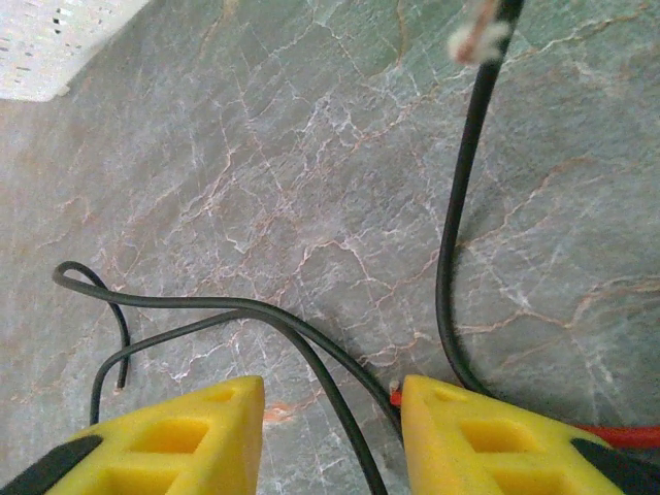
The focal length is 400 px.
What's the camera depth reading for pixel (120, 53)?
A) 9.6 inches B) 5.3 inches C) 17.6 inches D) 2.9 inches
A
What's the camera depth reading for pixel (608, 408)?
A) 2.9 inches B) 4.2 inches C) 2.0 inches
A
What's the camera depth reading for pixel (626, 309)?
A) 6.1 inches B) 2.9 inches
B
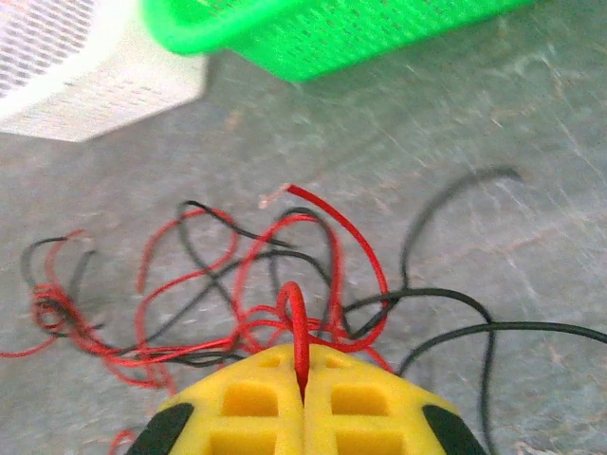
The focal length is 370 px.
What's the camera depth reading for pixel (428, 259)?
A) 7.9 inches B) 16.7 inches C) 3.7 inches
A
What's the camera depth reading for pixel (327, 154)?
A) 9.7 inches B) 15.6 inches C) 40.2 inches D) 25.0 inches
A
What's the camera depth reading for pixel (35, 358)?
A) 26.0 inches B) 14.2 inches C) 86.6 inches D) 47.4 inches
B
